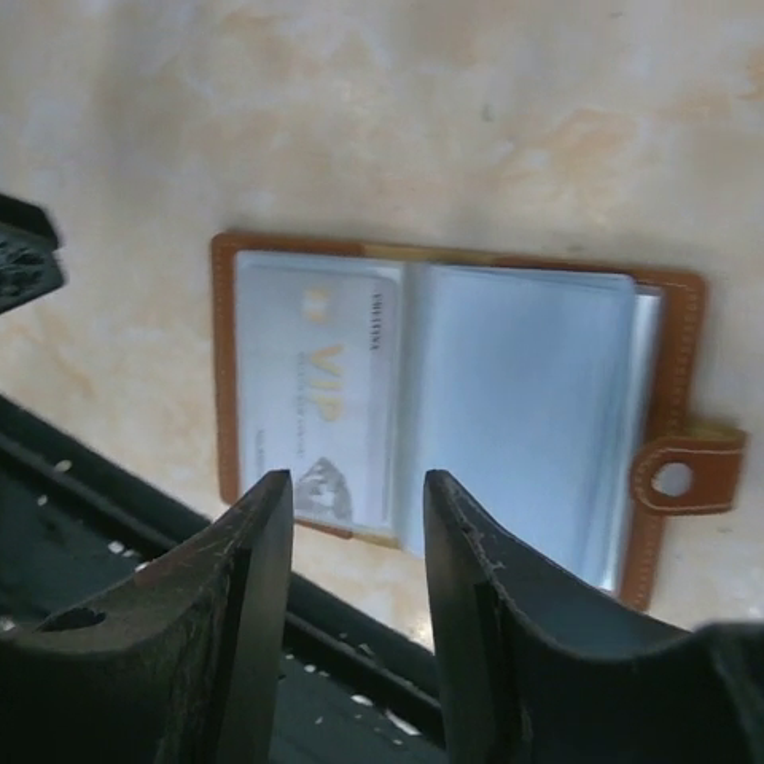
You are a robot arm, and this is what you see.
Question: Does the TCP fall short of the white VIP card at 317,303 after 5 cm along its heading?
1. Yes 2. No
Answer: 1. Yes

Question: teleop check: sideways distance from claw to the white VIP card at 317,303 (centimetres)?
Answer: Left 1.5 cm

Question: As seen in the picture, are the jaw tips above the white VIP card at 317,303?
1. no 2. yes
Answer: 1. no

